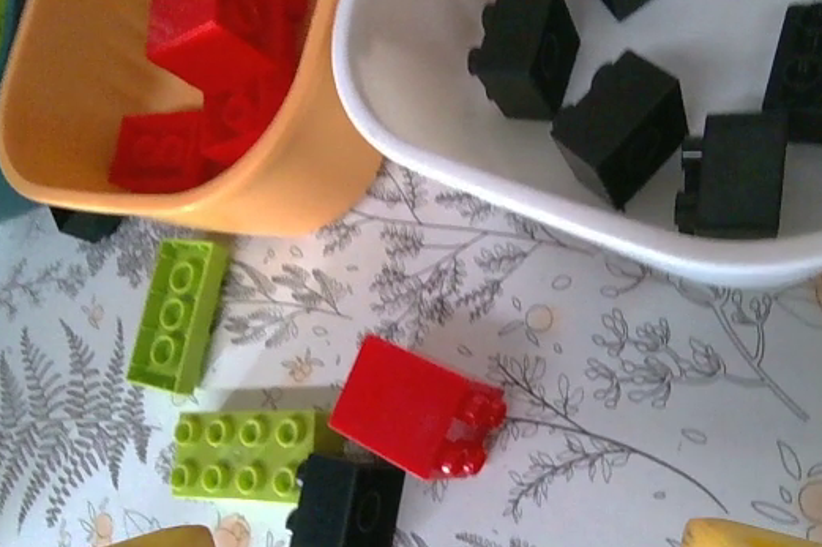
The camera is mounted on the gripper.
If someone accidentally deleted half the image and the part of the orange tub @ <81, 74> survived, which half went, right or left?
Right.
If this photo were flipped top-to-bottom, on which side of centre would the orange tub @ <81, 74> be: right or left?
Left.
